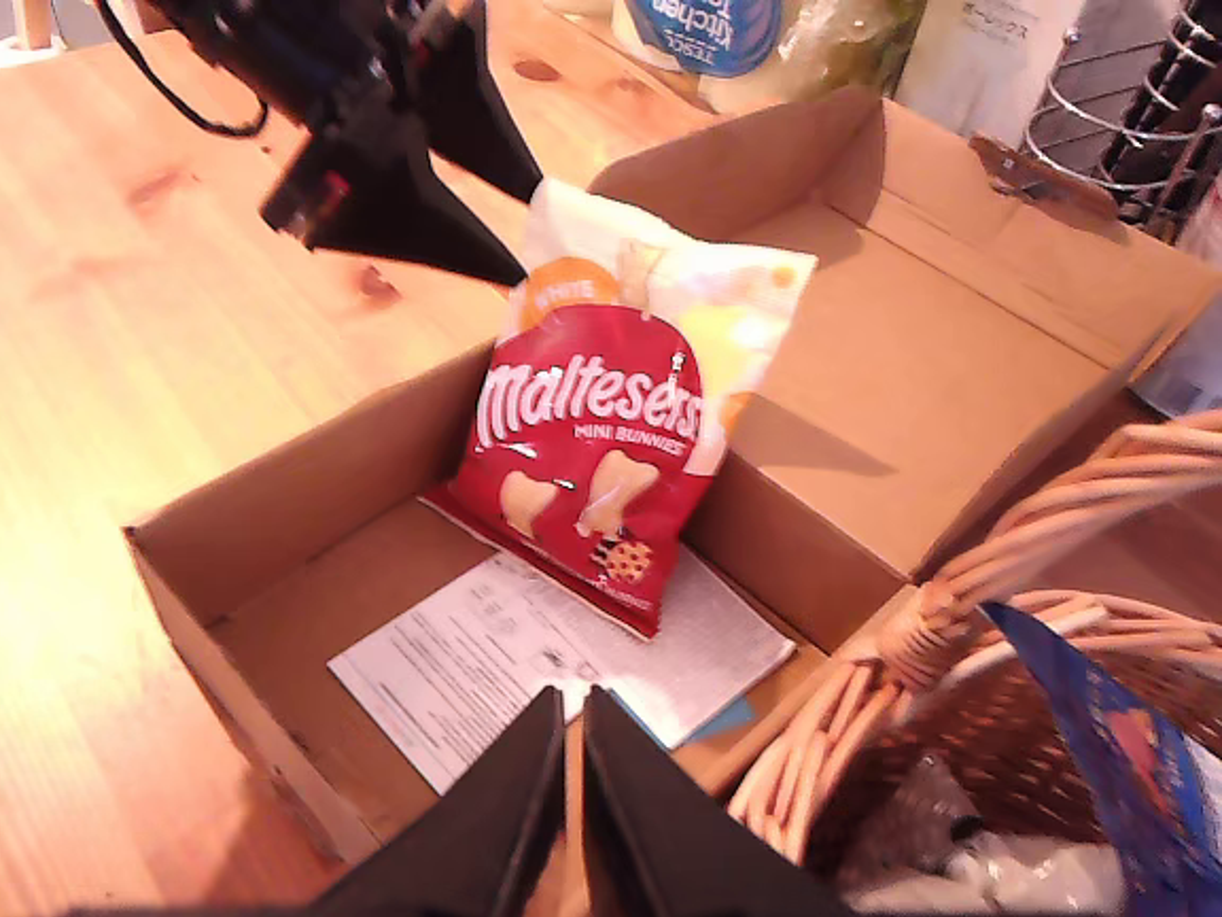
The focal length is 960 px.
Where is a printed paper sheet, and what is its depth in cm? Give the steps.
Location: (544, 648)
Opposite edges: (354, 696), (757, 615)
Apparent size = sqrt((757 - 354)^2 + (696 - 615)^2) = 411 px
Real size ≈ 17.1 cm
Depth = focal length * real size / apparent size = 960 * 17.1 / 411 = 39.9 cm
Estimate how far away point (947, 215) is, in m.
0.505
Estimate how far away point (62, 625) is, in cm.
38.3
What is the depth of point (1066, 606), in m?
0.276
